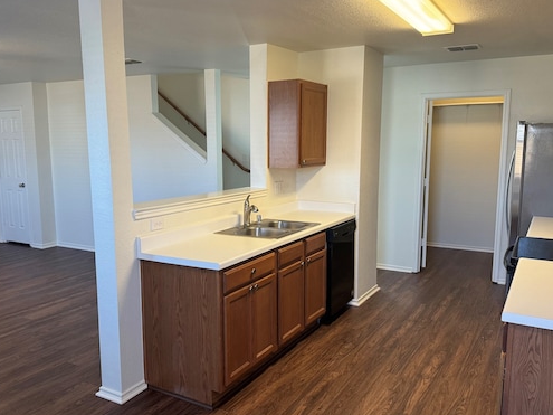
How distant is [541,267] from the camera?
2499mm

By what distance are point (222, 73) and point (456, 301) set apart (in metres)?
3.60

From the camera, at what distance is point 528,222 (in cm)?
442

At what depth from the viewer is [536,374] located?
5.78 feet

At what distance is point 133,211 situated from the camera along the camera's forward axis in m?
2.78

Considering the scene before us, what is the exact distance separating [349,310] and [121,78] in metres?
2.85

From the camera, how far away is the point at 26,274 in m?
5.46

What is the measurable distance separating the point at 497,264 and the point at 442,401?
2776 millimetres

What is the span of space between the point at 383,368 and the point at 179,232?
1.66 metres

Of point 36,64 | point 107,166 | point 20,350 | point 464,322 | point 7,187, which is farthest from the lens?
point 7,187

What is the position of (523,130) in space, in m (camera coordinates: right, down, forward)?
(2.23, -0.70, 4.48)

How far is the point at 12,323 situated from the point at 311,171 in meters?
2.99

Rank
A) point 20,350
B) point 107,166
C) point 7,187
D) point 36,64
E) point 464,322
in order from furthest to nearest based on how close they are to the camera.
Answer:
1. point 7,187
2. point 36,64
3. point 464,322
4. point 20,350
5. point 107,166

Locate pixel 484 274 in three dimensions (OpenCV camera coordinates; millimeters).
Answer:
(2348, 761, 5573)

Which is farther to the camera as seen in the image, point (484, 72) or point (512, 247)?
point (484, 72)

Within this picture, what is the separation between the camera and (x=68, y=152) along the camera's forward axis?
6.64 metres

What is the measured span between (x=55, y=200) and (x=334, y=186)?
443 centimetres

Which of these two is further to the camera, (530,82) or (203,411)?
(530,82)

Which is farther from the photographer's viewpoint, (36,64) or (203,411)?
(36,64)

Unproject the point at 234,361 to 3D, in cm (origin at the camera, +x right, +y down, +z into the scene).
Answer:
(-25, 90, 279)

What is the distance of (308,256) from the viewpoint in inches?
143

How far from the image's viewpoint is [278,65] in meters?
4.21

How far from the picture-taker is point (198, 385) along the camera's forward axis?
109 inches
